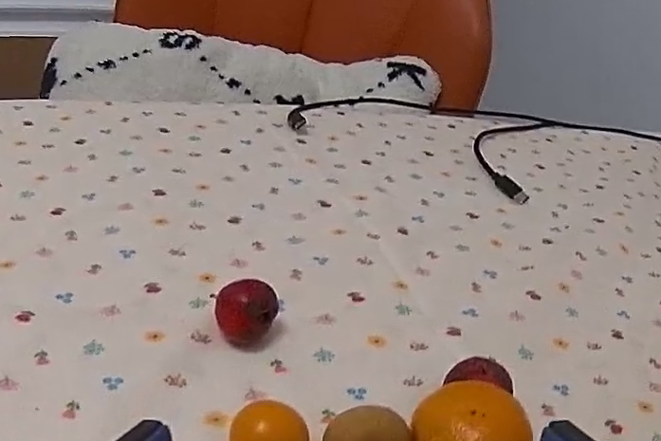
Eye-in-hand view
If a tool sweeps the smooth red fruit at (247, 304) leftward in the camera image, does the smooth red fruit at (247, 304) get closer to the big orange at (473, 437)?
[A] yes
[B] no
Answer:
B
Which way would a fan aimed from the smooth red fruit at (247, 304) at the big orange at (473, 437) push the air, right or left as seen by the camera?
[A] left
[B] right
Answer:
B
